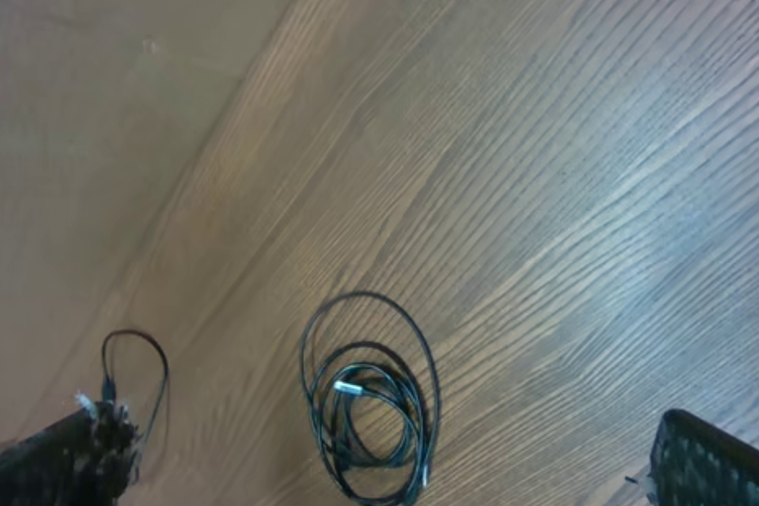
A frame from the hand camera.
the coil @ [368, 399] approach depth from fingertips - 338 mm
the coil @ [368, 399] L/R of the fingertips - left
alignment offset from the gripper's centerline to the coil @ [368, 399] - 32 mm left / 287 mm down
